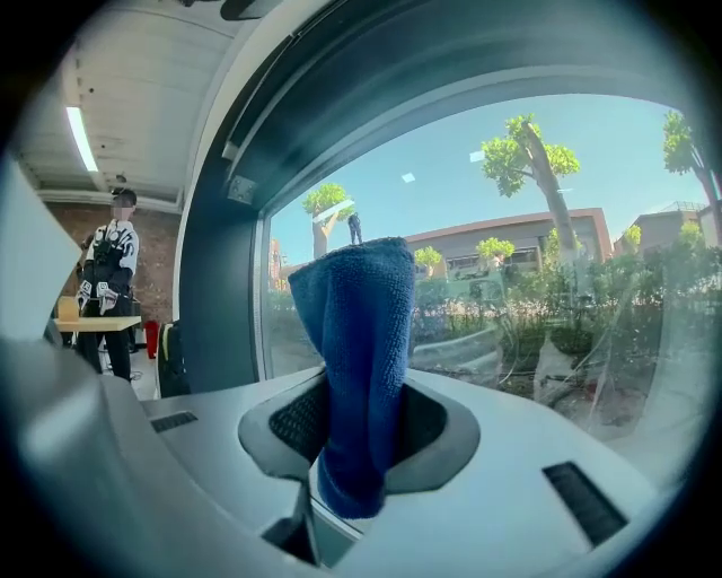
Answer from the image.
What depth does the camera see the cloth at (359, 329) at? [metres] Reply in plain English.
Close to 0.077 m.
i need the depth for the spot at pixel (473, 277)
[metres] Reply in plain English.
Depth: 0.126 m.
What is the depth separation between the spot at pixel (425, 271) and the spot at pixel (213, 226), the farther of the two? [metres] Reply in plain English.
Roughly 0.073 m farther from the camera.
Tell me the distance from the camera to the spot at pixel (249, 335). [metres] Reply in plain English.
0.258 m or so.
How far off is the spot at pixel (345, 410) from whoever took this picture? [metres] Reply in plain English.
Close to 0.074 m.
